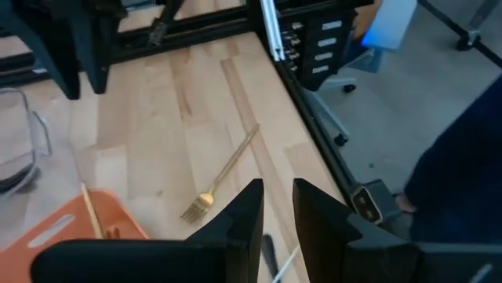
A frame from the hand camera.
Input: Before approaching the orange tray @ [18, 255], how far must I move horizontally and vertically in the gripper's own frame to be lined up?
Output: It's 24.9 cm left and 13.9 cm down in the gripper's frame.
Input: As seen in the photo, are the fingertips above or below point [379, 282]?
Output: The fingertips appear above point [379, 282] in the photo.
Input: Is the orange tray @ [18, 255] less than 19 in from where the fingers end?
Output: yes
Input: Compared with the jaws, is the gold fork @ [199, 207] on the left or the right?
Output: Left, no doubt.
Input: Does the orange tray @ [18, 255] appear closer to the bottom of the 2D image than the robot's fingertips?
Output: Yes.
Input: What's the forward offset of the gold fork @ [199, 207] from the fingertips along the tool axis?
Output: 19.6 cm in the pointing direction.
